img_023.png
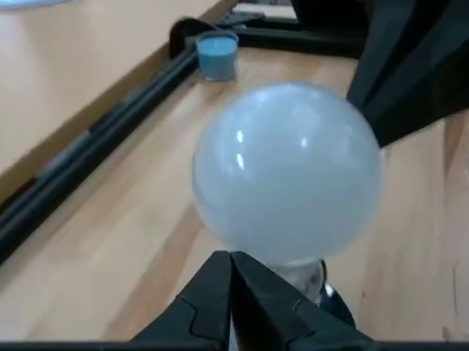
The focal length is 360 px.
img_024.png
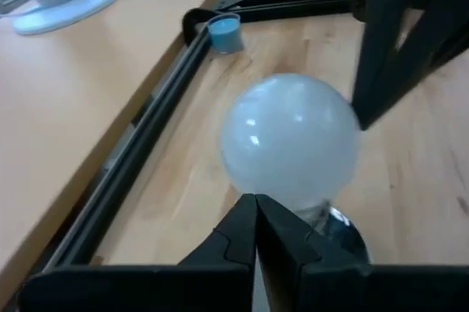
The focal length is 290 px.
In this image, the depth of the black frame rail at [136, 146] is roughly 31.4cm.
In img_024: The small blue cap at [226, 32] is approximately 4.8cm in width.
